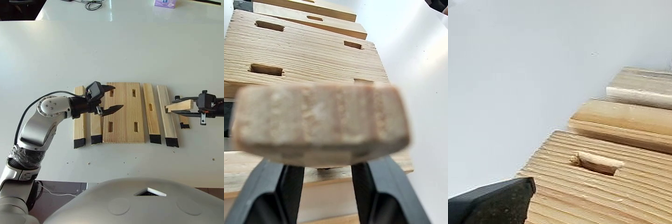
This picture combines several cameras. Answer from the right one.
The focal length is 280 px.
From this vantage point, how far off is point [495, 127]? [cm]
30 cm

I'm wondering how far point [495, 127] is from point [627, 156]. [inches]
6 in

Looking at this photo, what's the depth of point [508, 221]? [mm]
79 mm

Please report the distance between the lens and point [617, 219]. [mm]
152 mm

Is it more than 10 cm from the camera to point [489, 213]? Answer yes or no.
No

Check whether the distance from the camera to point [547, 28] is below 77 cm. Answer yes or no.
Yes

